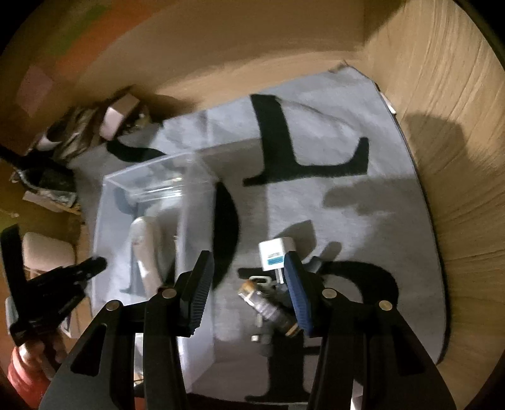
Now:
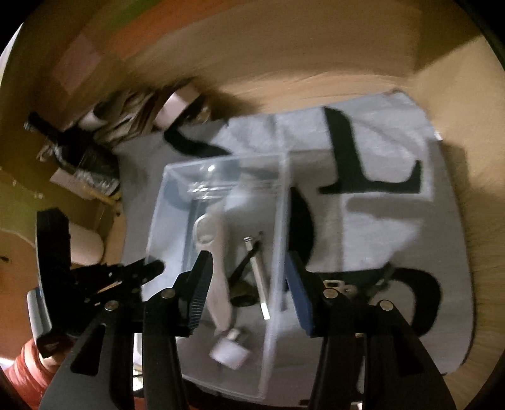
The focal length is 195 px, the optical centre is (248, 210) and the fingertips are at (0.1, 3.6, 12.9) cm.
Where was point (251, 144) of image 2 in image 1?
[184, 143]
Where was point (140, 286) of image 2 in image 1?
[87, 285]
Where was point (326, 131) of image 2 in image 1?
[254, 119]
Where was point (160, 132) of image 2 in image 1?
[104, 144]
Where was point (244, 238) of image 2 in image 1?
[173, 237]
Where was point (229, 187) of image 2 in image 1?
[164, 188]
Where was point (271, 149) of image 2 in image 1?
[202, 145]
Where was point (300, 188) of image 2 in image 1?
[226, 182]
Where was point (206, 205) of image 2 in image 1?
[146, 207]
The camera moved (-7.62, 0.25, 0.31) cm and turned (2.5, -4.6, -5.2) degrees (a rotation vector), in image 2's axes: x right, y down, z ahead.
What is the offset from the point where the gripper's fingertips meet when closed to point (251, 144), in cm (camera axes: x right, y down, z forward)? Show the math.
Same point in image 1: (184, 143)
Lens distortion: too large to triangulate
Estimated depth ≈ 30.2 cm
Right of the camera ≈ 0.5 cm
Down from the camera ≈ -10.7 cm
Offset = (right, down, depth) - fingertips = (0.5, -10.7, 30.2) - (0.1, 3.6, 12.9) = (0.4, -14.3, 17.3) cm
Would the fingertips close on that exact spot? no
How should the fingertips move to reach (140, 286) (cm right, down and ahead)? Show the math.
Same point in image 1: (87, 285)
Lens distortion: too large to triangulate
Estimated depth ≈ 16.4 cm
Right of the camera ≈ -10.8 cm
Down from the camera ≈ 7.6 cm
Offset = (right, down, depth) - fingertips = (-10.8, 7.6, 16.4) - (0.1, 3.6, 12.9) = (-10.9, 4.0, 3.5) cm
Would the fingertips close on that exact spot? no
